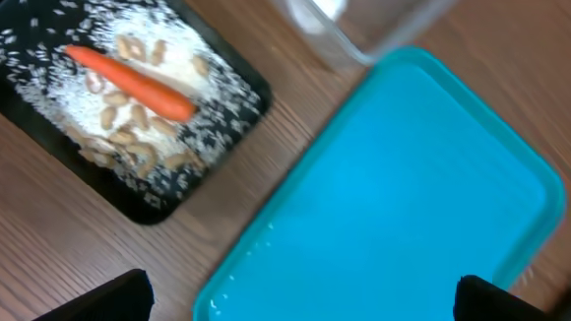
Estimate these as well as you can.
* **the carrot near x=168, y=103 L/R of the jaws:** Left
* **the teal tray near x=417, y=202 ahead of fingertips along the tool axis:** 26.0 cm
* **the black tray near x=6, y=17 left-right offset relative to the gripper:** Left: 28.6 cm
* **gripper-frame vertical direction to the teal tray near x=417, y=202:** Down
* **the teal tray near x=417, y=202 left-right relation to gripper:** Right
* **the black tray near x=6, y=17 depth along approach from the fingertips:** 26.9 cm
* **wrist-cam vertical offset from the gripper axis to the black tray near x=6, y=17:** Up: 7.3 cm
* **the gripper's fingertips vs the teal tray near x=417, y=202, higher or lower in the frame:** Lower
